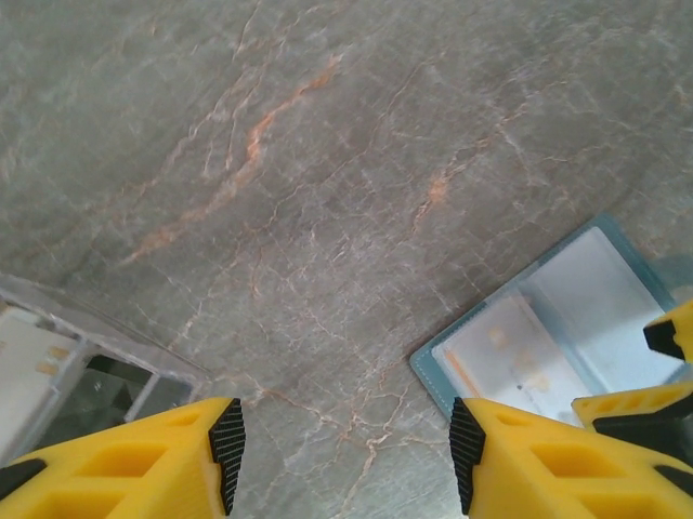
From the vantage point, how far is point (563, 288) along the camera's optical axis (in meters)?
0.254

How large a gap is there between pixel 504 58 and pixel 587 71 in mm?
60

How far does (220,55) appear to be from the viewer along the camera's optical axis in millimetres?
259

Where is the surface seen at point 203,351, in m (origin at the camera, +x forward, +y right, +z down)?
(0.228, -0.074, 0.049)

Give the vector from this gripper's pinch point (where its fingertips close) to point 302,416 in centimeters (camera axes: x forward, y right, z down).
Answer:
(13.4, -2.2, 4.9)

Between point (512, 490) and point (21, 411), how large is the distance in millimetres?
189

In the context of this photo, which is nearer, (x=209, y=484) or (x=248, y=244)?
(x=209, y=484)

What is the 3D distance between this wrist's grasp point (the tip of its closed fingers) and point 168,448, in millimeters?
39

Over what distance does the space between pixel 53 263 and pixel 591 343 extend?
0.305m

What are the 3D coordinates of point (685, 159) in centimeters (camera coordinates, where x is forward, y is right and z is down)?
(28.6, 23.4, -6.9)

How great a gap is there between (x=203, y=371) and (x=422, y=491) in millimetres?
135

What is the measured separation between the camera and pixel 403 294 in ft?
0.808

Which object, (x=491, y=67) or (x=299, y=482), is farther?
(x=491, y=67)

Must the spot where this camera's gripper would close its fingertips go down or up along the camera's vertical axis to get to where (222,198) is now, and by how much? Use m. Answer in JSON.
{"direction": "up", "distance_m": 0.070}

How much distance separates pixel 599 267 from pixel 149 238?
268mm

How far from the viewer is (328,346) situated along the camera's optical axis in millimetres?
236

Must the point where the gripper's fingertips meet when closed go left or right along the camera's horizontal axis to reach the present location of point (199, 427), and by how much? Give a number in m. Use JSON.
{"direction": "left", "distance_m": 0.026}

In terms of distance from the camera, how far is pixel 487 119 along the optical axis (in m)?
0.273

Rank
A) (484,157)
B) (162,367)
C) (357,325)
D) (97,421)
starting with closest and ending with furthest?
(97,421) → (162,367) → (357,325) → (484,157)

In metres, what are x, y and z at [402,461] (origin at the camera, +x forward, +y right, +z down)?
(0.230, 0.033, 0.109)

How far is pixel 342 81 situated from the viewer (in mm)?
266

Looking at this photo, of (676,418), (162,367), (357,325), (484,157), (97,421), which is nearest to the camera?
(676,418)

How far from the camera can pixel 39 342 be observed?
6.83 inches

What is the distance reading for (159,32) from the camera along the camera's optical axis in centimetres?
25.7

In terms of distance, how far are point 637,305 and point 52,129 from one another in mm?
360

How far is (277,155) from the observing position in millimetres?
252
